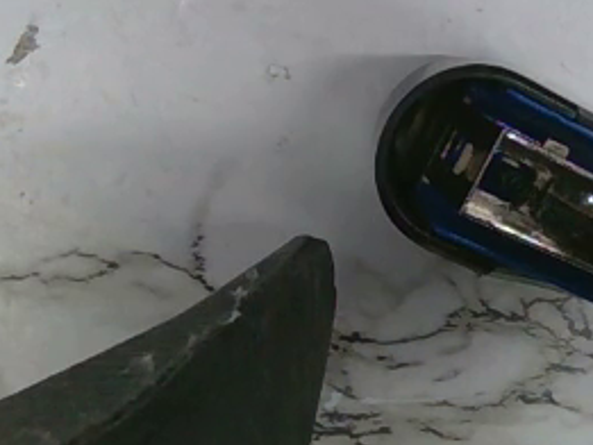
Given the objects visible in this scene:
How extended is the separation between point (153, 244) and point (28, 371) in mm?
26

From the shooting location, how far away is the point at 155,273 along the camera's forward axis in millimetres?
162

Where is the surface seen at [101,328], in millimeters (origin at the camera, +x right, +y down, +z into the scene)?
(-28, 15, 161)

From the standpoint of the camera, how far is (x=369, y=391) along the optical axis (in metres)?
0.170

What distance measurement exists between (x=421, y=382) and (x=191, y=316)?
66 millimetres

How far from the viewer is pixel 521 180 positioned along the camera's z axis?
0.492ft

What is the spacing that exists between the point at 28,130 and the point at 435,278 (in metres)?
0.065

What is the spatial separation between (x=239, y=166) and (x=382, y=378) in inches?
1.70

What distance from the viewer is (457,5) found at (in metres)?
0.153

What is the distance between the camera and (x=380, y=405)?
0.562 feet

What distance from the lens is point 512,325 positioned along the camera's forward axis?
0.554 feet

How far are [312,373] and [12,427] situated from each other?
0.057 meters

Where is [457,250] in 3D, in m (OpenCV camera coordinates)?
(0.026, 0.005, 0.161)

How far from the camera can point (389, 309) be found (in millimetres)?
166

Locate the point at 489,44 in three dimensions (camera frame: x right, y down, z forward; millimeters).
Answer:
(30, -28, 155)

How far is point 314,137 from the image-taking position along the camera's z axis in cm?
15.7

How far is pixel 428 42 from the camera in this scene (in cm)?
15.4
